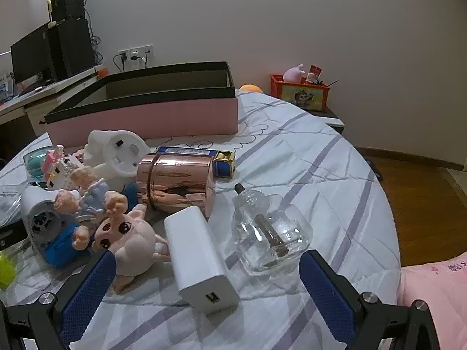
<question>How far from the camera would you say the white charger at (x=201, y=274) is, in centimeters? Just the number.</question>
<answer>9.2</answer>
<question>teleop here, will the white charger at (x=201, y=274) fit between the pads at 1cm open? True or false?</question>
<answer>False.</answer>
